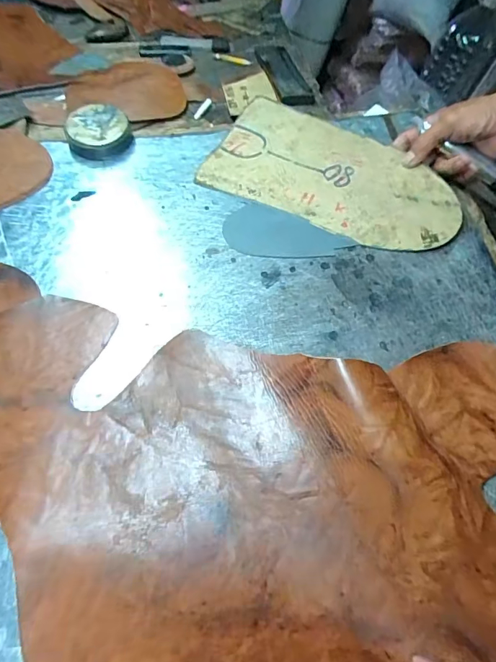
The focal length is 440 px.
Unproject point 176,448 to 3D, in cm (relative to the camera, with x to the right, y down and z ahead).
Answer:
(-6.0, 9.7, 36.6)

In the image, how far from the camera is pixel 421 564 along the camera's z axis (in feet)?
1.03

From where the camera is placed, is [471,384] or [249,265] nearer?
[471,384]

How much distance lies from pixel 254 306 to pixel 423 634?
0.30 meters

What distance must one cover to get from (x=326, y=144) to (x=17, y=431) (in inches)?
18.22

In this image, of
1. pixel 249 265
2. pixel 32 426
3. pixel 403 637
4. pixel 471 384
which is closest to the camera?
pixel 403 637

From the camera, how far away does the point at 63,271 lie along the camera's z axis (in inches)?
17.90

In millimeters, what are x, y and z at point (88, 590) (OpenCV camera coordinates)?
(-105, 171, 291)

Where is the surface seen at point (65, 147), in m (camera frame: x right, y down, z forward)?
(-0.225, -0.226, 0.544)

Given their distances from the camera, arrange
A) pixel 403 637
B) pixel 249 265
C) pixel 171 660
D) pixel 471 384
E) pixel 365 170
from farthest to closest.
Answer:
pixel 365 170
pixel 249 265
pixel 471 384
pixel 403 637
pixel 171 660

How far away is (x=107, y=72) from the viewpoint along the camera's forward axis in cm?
65.7

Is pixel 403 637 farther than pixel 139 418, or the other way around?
pixel 139 418

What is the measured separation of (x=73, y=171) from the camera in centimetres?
52.8

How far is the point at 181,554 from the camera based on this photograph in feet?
1.06

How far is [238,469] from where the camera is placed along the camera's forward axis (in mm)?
360

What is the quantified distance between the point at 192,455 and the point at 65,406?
117mm

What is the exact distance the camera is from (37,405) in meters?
0.37

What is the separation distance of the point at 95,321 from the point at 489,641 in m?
0.40

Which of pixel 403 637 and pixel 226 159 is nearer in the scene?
pixel 403 637

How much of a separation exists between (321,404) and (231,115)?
457 mm

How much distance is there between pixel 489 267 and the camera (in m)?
0.48

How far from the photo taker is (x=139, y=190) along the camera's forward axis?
1.698 ft

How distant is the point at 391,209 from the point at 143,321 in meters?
0.31
